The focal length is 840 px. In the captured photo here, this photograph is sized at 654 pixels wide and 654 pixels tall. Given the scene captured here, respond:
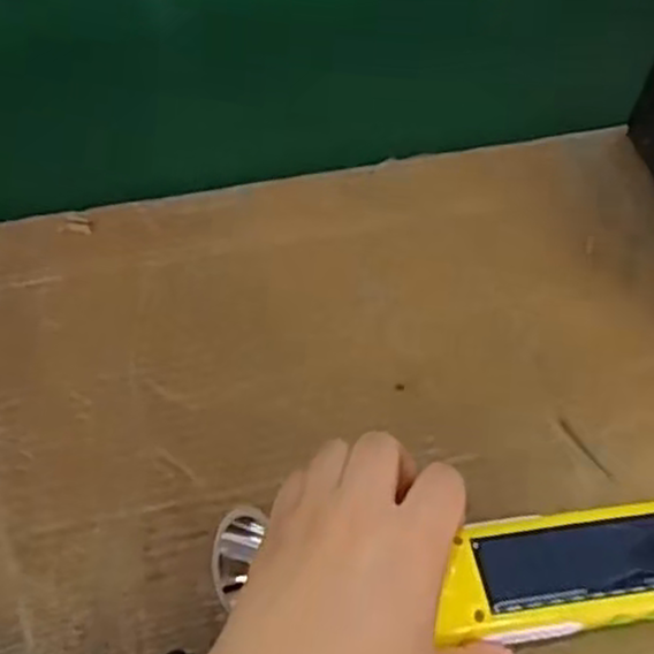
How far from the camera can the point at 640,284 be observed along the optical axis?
465mm

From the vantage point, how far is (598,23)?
105.2 cm

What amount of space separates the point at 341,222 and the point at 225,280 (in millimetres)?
76

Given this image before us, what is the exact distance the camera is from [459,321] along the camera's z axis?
45.0cm

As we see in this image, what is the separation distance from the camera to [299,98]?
1.019 metres

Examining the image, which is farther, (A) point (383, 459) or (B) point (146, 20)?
(B) point (146, 20)

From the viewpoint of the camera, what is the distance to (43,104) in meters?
0.921

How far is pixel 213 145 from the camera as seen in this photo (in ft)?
3.301

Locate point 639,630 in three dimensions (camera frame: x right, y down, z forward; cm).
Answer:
(12.7, 12.2, 37.7)

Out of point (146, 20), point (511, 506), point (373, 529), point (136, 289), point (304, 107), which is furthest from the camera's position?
point (304, 107)

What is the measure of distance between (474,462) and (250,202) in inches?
7.45

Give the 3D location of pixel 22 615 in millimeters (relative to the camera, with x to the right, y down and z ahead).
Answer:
(-129, 120, 362)

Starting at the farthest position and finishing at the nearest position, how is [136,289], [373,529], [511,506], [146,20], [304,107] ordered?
[304,107]
[146,20]
[136,289]
[511,506]
[373,529]

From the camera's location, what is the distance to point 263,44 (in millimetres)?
971

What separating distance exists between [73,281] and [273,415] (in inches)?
5.27

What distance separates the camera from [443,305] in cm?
45.4

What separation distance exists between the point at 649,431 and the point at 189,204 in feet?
0.877

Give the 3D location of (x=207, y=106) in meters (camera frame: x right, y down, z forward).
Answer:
(-0.145, -0.269, 0.983)

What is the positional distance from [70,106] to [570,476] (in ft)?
2.430

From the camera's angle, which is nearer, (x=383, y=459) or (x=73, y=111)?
(x=383, y=459)

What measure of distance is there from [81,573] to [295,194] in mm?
234

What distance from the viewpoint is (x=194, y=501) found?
1.289 feet

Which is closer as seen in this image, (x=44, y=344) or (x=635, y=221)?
(x=44, y=344)
